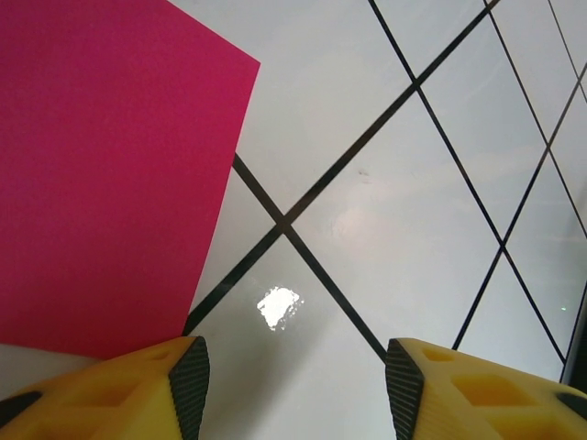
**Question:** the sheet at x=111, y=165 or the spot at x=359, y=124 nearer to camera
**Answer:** The sheet at x=111, y=165

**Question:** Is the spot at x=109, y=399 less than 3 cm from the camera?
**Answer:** Nope

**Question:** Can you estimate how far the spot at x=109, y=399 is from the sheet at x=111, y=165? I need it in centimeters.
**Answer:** 5.4 cm

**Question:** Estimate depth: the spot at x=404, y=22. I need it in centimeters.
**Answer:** 16.6 cm

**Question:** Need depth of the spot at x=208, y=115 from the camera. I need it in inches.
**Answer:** 4.2 in

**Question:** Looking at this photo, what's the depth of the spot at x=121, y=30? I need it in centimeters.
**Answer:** 9.5 cm

